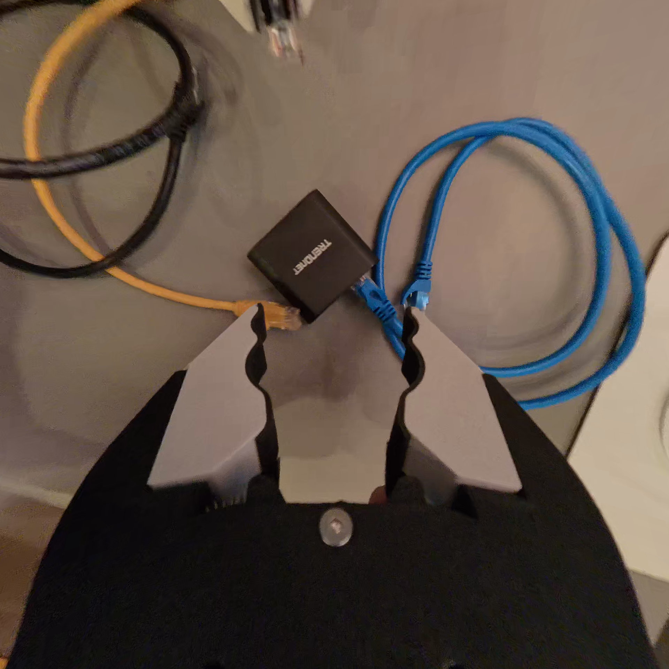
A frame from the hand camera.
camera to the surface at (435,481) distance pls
6.6 cm
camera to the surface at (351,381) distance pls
17.9 cm
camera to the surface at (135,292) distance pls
16.9 cm
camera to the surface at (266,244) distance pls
14.8 cm
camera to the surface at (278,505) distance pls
5.3 cm
